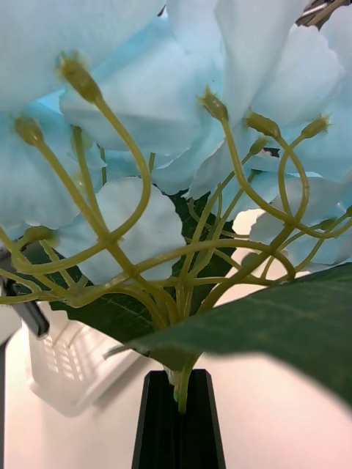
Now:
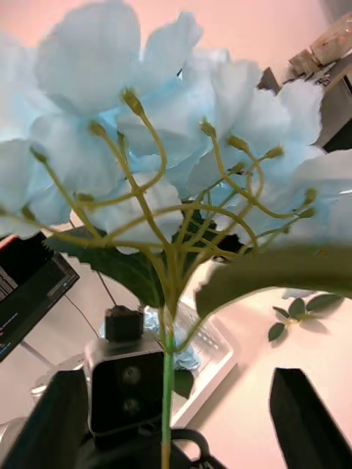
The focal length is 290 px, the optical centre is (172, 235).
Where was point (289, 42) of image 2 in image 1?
out of view
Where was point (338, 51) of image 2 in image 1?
out of view
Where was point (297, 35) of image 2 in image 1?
out of view
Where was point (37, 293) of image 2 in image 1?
out of view
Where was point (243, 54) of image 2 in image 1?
out of view
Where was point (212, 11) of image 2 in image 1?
out of view
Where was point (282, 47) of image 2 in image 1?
out of view
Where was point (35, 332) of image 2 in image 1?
out of view
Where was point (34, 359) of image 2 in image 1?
out of view
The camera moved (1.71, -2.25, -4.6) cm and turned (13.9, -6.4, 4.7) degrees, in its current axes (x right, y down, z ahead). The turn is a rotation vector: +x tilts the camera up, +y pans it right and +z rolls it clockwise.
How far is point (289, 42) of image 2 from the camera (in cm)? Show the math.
In image 1: out of view, so can't triangulate
Depth by eye ≈ 254.0 cm
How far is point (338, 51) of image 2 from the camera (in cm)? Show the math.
In image 1: out of view, so can't triangulate
Depth by eye ≈ 218.0 cm
